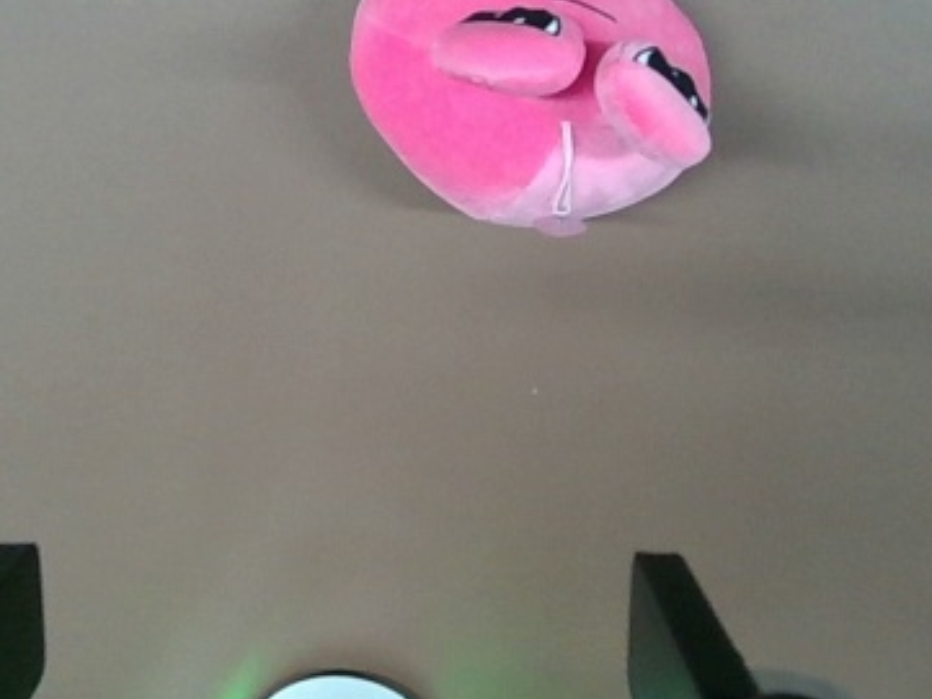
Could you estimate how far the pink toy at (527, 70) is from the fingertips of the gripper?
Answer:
0.271 m
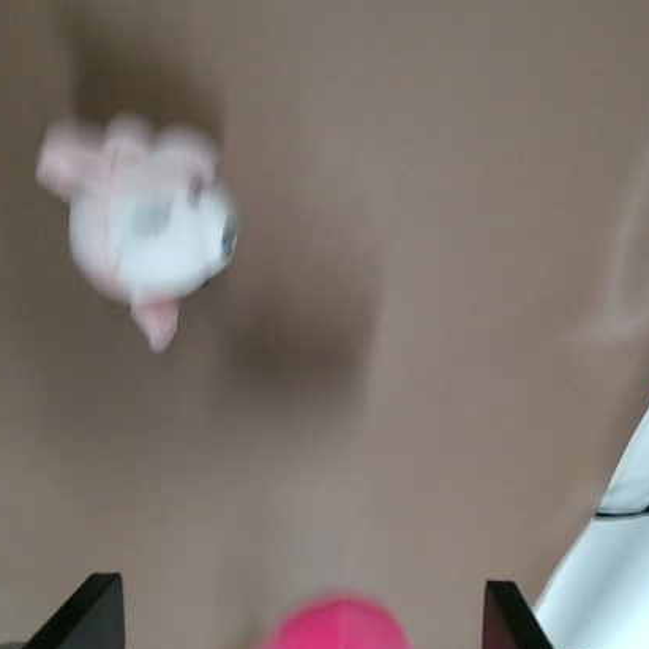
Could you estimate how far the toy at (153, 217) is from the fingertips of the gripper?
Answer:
0.318 m
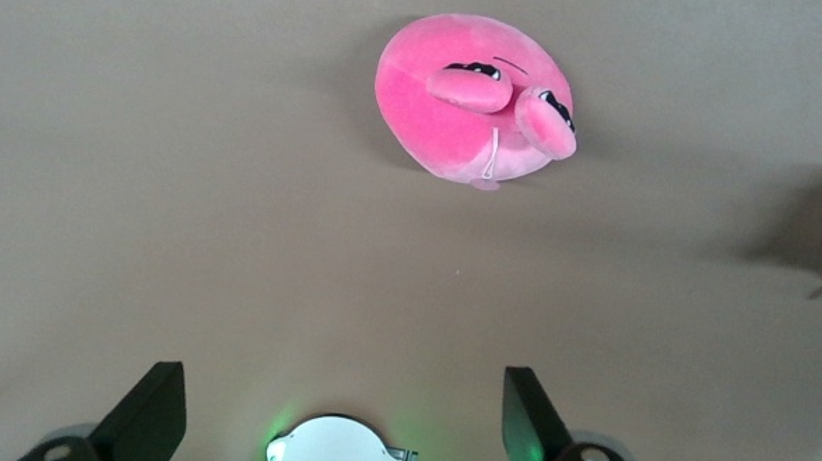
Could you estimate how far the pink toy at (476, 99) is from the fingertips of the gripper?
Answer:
0.268 m
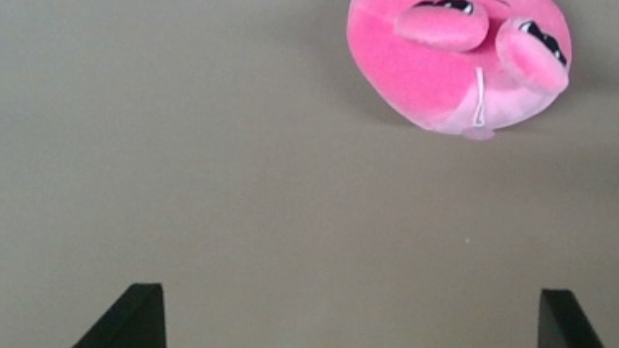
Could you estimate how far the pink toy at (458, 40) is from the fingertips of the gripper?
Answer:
0.267 m
